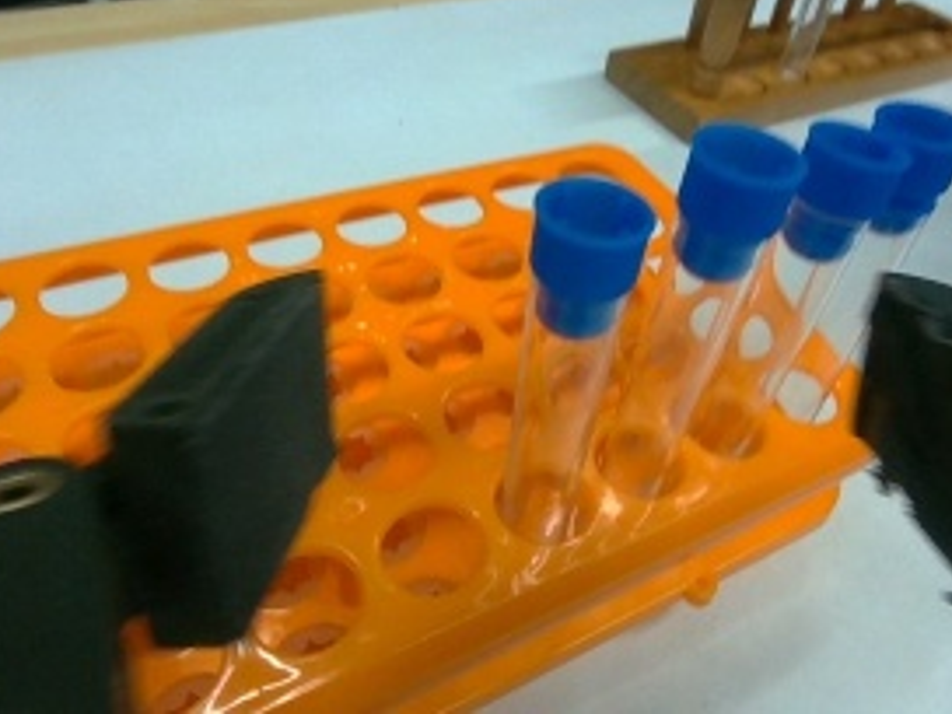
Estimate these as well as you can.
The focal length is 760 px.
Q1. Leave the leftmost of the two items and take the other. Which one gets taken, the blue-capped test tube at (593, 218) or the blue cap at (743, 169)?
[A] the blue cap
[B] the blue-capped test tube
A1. [A]

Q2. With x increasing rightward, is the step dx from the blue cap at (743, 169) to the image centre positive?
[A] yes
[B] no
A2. [B]

